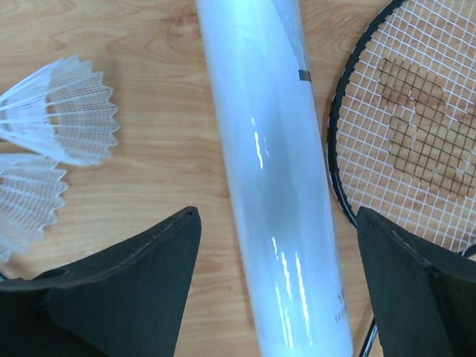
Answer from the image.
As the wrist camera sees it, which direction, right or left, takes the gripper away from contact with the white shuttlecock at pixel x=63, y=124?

right

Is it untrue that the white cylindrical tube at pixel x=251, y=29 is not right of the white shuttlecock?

yes

